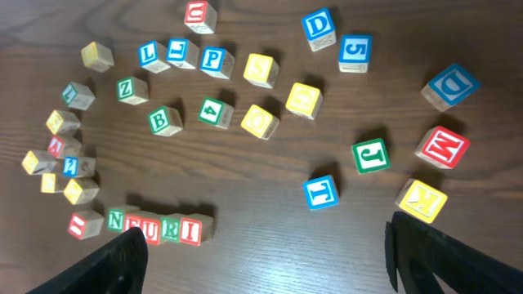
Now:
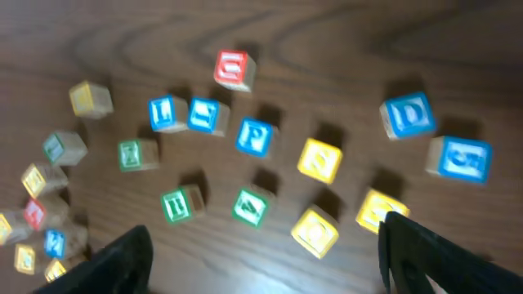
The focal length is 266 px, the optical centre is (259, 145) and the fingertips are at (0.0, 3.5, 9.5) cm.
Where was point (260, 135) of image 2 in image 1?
[216, 56]
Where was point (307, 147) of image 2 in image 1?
[249, 59]
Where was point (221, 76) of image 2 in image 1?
[189, 20]
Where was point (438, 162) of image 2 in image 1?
[339, 55]
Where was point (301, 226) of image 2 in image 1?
[248, 117]
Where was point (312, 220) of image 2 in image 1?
[255, 111]
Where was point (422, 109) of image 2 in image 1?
[326, 19]
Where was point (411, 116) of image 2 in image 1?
[319, 25]
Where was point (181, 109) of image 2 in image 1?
[162, 51]
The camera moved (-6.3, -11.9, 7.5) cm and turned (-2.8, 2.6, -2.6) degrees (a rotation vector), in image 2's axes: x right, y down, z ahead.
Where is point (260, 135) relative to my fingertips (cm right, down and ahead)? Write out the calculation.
Same point in image 1: (216, 56)
Lens distortion: small
Without the rotation = (216, 56) rotated by (2.8, -2.6, 2.6) degrees = (207, 38)
Parallax in y = 38 - 135 = -97 px
Pixels from centre = 38 - 145 = -107 px
Depth = (focal length · move down - pixels from centre · move ahead) / parallax = (266 · (-11.9) - (-107) · 7.5) / (-97) = (-3165.4 - (-802.5)) / (-97) = -2362.9 / (-97) = 24.4 cm
Right of the camera = (x - centre x) · depth / focal length = (260 - 259) · 24.4 / 266 = 0.1 cm
Down from the camera = (y - centre y) · depth / focal length = (135 - 145) · 24.4 / 266 = -0.9 cm
From the fingertips = (right, down, depth) - fingertips = (0.1, -0.9, 24.4) - (0.0, 3.5, 9.5) = (0.1, -4.4, 14.9) cm
Between the fingers? no
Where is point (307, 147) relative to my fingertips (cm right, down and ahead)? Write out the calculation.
Same point in image 1: (249, 59)
Lens distortion: small
Without the rotation = (249, 59) rotated by (2.8, -2.6, 2.6) degrees = (241, 44)
Parallax in y = 44 - 147 = -103 px
Pixels from centre = 44 - 145 = -101 px
Depth = (focal length · move down - pixels from centre · move ahead) / parallax = (266 · (-11.9) - (-101) · 7.5) / (-103) = (-3165.4 - (-757.5)) / (-103) = -2407.9 / (-103) = 23.4 cm
Right of the camera = (x - centre x) · depth / focal length = (307 - 259) · 23.4 / 266 = 4.2 cm
Down from the camera = (y - centre y) · depth / focal length = (147 - 145) · 23.4 / 266 = 0.2 cm
From the fingertips = (right, down, depth) - fingertips = (4.2, 0.2, 23.4) - (0.0, 3.5, 9.5) = (4.2, -3.3, 13.9) cm
Between the fingers? no
